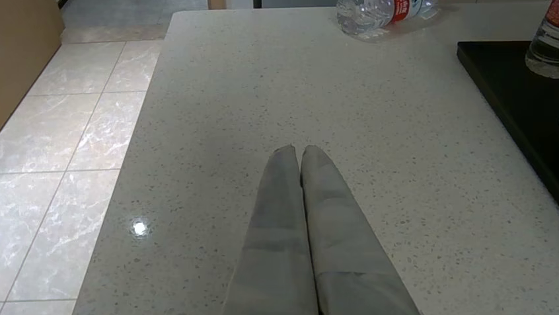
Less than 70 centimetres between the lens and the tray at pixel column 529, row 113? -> yes
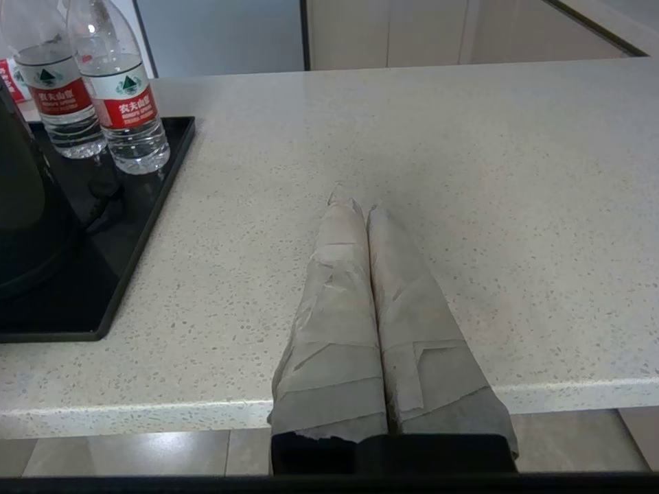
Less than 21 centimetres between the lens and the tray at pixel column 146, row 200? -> no
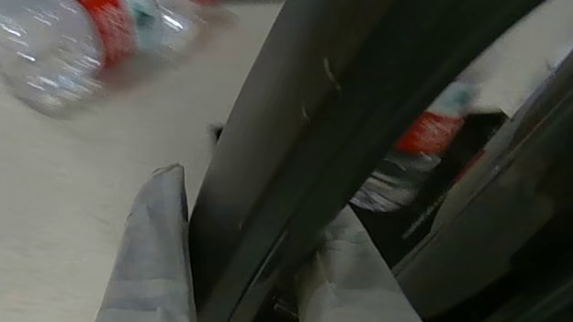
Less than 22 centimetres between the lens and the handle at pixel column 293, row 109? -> yes
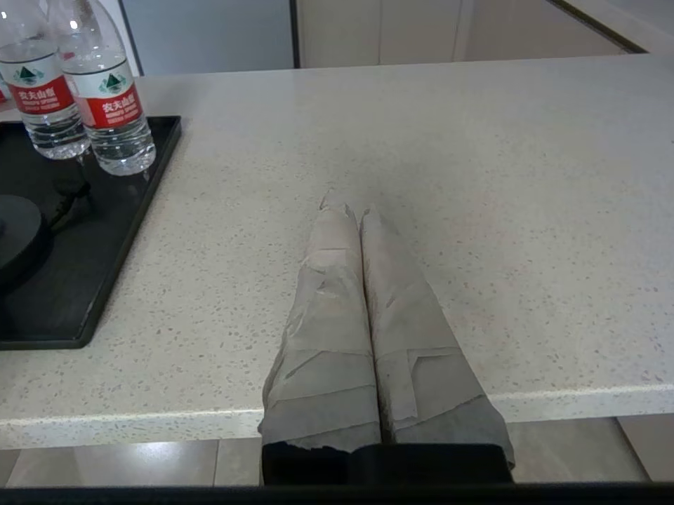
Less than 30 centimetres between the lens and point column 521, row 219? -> no
